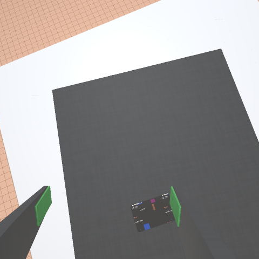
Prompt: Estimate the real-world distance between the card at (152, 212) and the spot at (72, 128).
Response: 26.2 centimetres

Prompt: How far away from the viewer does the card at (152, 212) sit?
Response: 41.9 centimetres

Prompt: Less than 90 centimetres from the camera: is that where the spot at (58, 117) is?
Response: Yep

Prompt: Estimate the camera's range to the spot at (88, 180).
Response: 44.4 centimetres

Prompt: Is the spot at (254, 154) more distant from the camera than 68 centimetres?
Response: Nope

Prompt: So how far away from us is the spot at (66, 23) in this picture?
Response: 163.9 centimetres

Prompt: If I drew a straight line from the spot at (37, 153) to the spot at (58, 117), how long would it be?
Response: 9.7 centimetres

